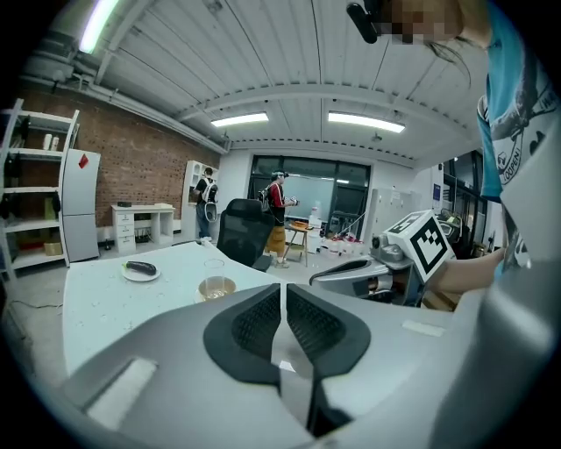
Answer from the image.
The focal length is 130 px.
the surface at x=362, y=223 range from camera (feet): 11
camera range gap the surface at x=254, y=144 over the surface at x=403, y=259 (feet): 11
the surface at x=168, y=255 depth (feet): 2
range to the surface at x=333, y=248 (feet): 10
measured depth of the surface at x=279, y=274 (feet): 7
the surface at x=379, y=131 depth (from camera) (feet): 7
